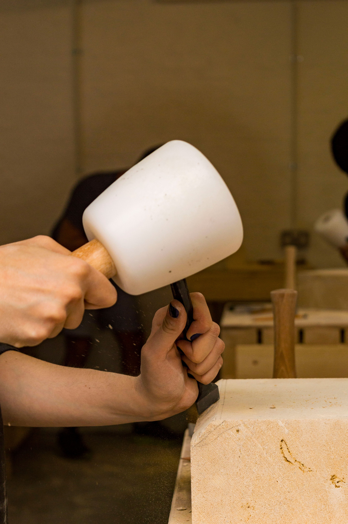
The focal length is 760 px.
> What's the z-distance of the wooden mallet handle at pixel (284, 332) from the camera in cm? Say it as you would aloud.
Ninety-nine centimetres.
